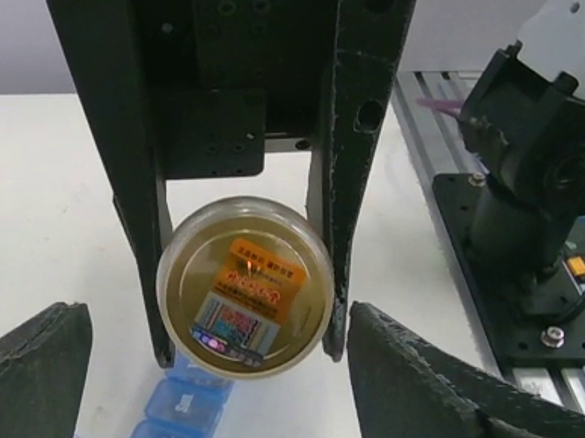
| the label at pixel 239,319 offset from gripper (L/R) | Right 6 millimeters. |
